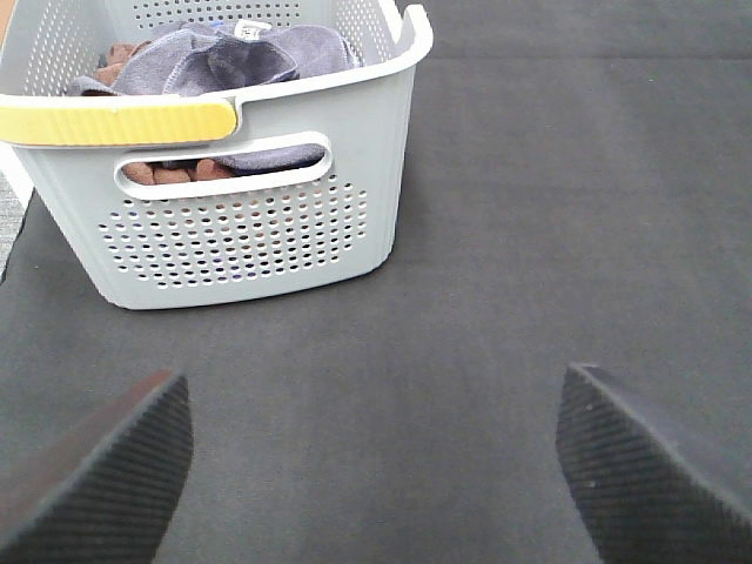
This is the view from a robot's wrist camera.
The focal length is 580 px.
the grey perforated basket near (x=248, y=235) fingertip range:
27.8 centimetres
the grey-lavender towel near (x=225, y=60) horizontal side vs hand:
left
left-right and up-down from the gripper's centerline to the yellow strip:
left: 12.3 centimetres and up: 3.4 centimetres
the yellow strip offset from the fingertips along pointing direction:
19.5 centimetres
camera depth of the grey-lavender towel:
48.2 centimetres
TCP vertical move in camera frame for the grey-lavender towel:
up
